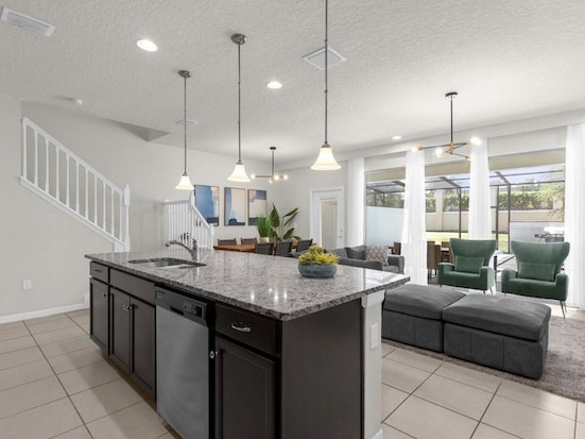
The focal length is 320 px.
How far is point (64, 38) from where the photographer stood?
2.71 m

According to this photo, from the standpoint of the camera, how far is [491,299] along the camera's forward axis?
3206 millimetres

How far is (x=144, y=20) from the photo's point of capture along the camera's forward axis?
249 centimetres

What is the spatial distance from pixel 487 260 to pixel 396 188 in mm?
2693

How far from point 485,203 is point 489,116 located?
1434mm

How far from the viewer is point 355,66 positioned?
10.7 ft

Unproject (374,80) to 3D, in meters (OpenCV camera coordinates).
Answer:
(0.91, -1.55, 3.61)

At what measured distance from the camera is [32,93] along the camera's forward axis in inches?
153

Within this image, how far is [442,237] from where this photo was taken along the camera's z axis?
22.5 ft

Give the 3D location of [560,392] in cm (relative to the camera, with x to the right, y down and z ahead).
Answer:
(197, 128, 242)

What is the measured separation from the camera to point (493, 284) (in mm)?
4892

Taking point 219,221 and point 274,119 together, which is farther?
point 219,221

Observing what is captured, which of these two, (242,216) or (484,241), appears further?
(242,216)

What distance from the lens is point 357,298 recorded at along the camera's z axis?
5.29 ft

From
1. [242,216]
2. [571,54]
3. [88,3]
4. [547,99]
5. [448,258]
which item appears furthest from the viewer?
[242,216]

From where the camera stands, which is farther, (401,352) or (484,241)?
(484,241)

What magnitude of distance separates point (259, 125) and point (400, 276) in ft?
13.1

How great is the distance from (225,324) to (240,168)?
1.97m

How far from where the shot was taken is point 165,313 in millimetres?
1928

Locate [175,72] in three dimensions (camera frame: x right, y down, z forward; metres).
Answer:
(-1.24, -1.55, 3.38)

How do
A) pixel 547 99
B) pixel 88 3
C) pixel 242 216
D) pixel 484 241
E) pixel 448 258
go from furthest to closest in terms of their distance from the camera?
pixel 242 216, pixel 448 258, pixel 484 241, pixel 547 99, pixel 88 3

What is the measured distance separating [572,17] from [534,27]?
235 millimetres

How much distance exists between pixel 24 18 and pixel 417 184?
238 inches
